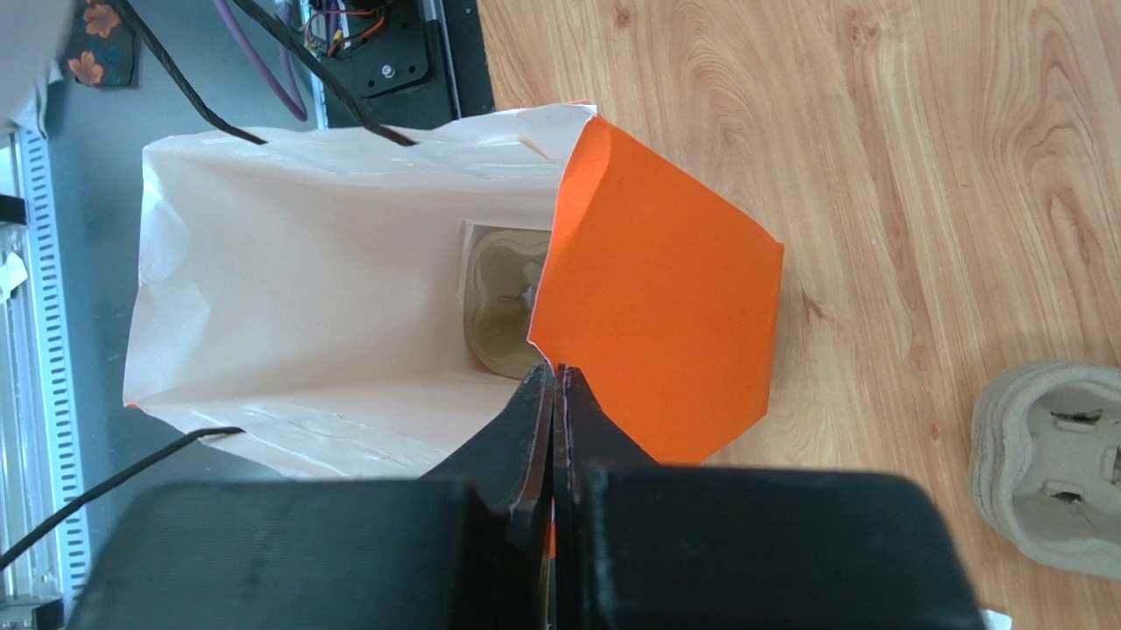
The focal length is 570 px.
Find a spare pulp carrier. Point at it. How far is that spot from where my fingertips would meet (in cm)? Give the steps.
Where the fingertips would meet: pixel (550, 378), depth: about 14.9 cm
Spare pulp carrier: pixel (1053, 466), depth: about 32.6 cm
Forward = object depth - fingertip depth = 32.6 - 14.9 = 17.7 cm
Right of the fingertips: about 29.2 cm
Down from the fingertips: about 7.3 cm
Total distance = sqrt(forward^2 + right^2 + down^2) = sqrt(17.7^2 + 29.2^2 + 7.3^2) = 34.9 cm
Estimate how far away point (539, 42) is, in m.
0.46
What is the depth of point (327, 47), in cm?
50.3
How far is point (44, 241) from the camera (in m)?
0.60
